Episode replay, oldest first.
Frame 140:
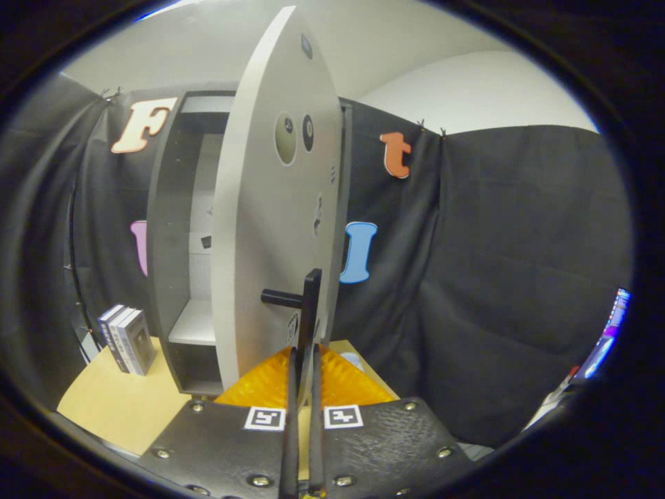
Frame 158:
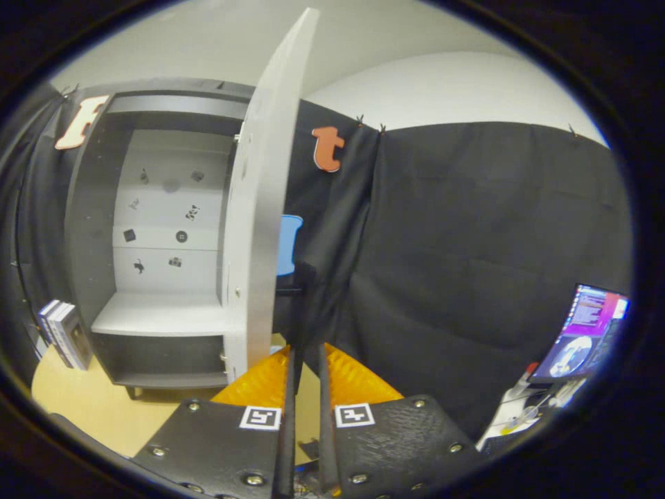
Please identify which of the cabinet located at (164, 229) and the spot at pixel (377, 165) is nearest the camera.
the cabinet located at (164, 229)

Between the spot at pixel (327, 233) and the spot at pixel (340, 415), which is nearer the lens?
the spot at pixel (340, 415)

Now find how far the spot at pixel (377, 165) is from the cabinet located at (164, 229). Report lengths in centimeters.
112.0 centimetres

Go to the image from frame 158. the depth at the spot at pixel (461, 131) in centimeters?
77.7 centimetres

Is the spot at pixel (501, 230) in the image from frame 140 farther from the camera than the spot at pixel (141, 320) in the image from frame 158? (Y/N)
Y

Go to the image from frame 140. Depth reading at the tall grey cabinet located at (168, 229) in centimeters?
40.5 centimetres

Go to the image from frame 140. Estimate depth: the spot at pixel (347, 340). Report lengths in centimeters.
124.6 centimetres

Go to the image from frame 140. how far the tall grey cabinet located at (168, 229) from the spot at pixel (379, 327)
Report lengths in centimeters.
123.9 centimetres

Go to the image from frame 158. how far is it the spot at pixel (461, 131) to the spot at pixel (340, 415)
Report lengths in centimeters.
115.8 centimetres

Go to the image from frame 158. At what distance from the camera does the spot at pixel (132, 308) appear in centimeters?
41.2 centimetres

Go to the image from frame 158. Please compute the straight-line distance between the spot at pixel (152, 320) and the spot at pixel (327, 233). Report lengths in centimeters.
96.3 centimetres

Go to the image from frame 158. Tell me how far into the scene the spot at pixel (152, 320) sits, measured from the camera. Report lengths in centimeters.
39.2 centimetres

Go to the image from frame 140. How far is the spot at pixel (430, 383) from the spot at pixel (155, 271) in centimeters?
146.5 centimetres

